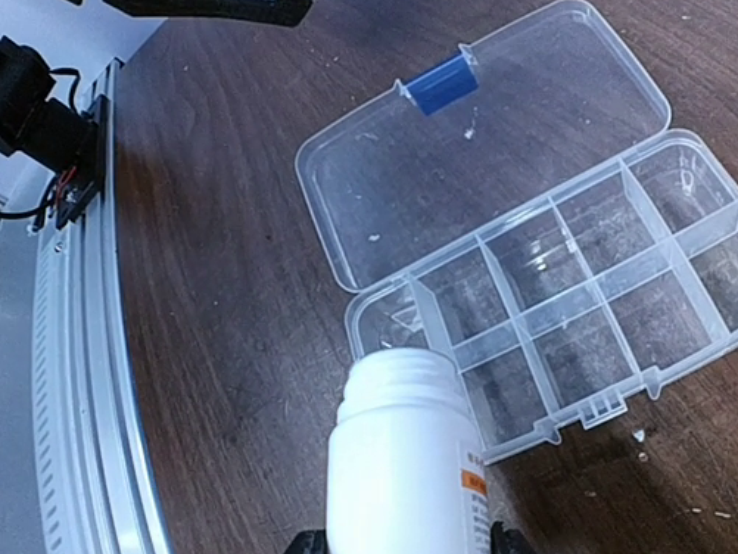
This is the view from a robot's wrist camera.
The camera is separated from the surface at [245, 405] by 8 inches.
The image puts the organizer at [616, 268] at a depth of 5 inches.
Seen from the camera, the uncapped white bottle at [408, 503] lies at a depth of 3 inches.
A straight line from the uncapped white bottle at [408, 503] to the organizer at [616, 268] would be 3 inches long.
